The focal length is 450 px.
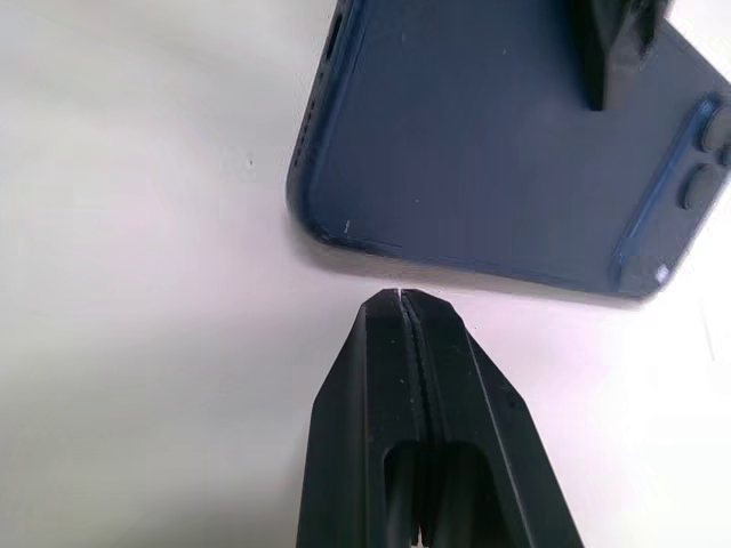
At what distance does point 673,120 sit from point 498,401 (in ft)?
0.448

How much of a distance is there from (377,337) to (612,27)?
9.6 centimetres

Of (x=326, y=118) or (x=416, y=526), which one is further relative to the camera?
(x=326, y=118)

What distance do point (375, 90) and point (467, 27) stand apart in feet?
0.084

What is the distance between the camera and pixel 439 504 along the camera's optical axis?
2.41 inches

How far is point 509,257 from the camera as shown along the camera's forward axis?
12.9 cm

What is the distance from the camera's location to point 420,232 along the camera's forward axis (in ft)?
0.364

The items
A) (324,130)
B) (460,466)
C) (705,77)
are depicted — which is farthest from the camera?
(705,77)

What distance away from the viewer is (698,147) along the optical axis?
0.518ft

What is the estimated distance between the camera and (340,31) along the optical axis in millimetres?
94

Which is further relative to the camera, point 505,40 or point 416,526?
point 505,40

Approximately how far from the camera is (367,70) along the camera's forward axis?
9.7cm

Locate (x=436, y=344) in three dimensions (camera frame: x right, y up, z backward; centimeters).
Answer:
(1.2, -1.1, -7.0)

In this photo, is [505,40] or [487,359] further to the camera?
[505,40]

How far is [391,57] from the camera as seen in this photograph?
0.320ft

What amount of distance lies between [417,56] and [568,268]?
8.9cm

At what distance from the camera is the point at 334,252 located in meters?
0.120

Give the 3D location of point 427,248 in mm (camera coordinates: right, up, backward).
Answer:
(17, 6, -112)

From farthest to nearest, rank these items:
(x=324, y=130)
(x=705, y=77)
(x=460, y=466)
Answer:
(x=705, y=77) → (x=324, y=130) → (x=460, y=466)

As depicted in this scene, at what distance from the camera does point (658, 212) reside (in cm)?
16.3

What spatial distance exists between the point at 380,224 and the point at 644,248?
11.9 centimetres

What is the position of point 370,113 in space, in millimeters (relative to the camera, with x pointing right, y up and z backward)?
(3, 36, -102)

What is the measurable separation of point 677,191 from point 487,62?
10.4 cm
